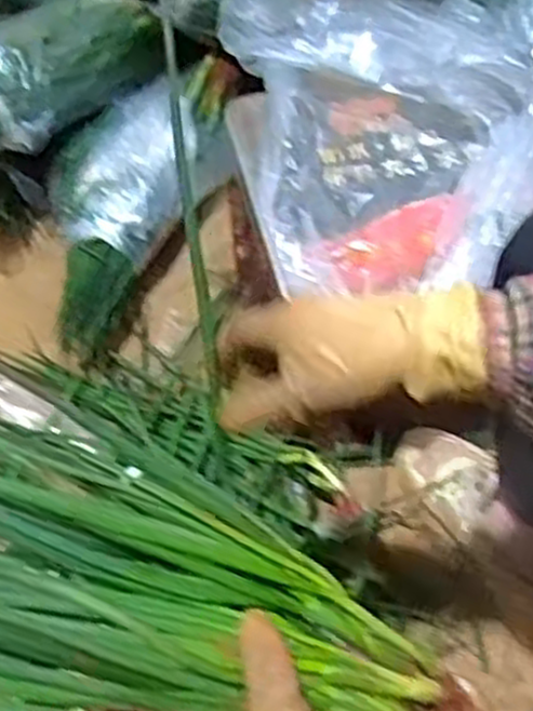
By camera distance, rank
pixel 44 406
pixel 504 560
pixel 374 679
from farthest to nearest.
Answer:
1. pixel 44 406
2. pixel 504 560
3. pixel 374 679

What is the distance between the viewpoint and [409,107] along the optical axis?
0.90 m

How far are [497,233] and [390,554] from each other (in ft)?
1.16

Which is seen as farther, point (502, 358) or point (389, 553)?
point (389, 553)

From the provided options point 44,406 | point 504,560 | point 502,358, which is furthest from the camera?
point 44,406

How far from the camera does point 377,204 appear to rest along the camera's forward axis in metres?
0.82

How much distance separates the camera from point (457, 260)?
27.56 inches

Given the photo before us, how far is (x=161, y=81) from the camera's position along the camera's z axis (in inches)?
43.90

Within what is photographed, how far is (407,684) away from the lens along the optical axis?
0.46m

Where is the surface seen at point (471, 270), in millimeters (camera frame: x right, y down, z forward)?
(166, -72, 681)

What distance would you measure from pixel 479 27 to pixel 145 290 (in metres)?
0.49

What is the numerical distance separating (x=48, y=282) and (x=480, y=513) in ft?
1.97

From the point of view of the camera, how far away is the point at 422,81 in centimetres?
85.0

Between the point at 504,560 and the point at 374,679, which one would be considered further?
the point at 504,560

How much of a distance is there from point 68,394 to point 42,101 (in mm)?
365

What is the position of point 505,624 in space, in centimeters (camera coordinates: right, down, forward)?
(21.7, 23.8, 82.0)

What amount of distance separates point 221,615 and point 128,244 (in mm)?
652

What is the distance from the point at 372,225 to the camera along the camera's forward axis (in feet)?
2.57

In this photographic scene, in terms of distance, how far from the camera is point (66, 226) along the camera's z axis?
1003mm

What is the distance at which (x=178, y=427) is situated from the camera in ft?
3.01

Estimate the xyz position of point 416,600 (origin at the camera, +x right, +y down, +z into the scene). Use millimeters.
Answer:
(142, 226, 850)

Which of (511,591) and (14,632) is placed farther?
(511,591)

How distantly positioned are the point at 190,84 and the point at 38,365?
1.389ft
